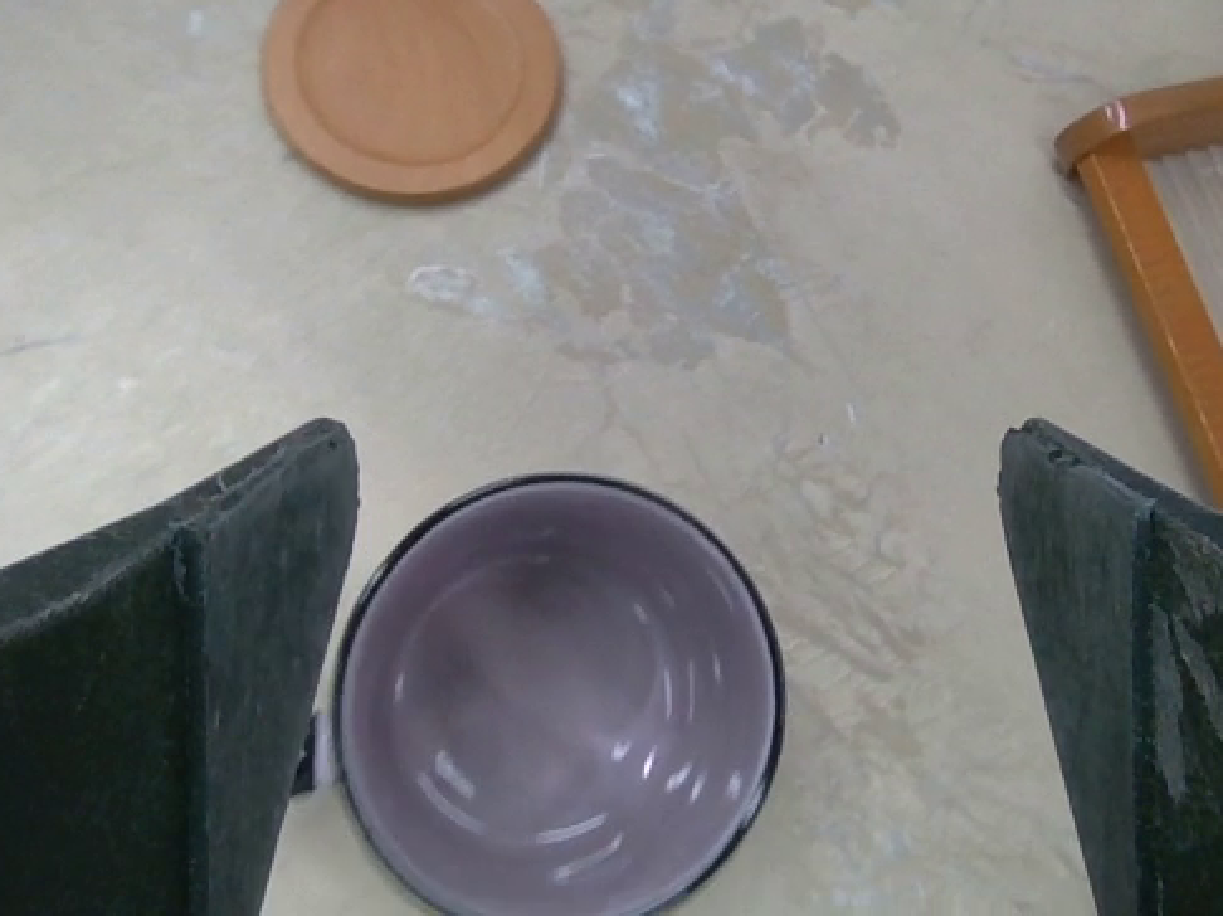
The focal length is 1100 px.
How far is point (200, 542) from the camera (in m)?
0.101
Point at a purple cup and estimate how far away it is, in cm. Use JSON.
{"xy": [562, 695], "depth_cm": 29.2}
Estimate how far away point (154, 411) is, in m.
0.296
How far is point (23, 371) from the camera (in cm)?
29.2
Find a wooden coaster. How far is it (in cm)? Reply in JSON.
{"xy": [413, 46], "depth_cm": 33.9}
